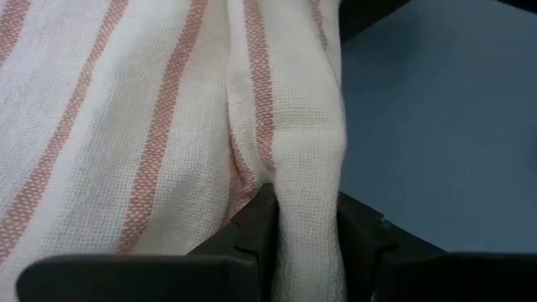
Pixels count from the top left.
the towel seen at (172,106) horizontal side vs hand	Left.
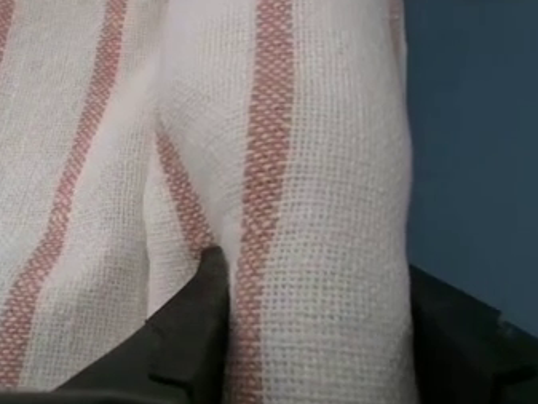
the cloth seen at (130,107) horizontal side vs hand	Left.
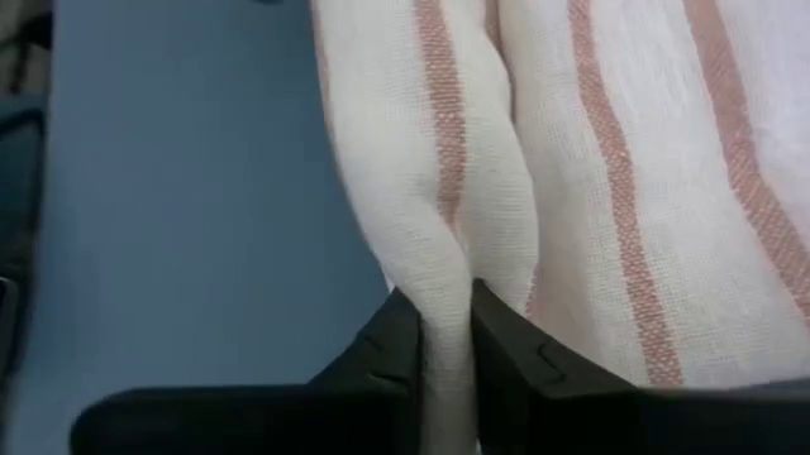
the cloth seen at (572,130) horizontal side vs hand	Right.
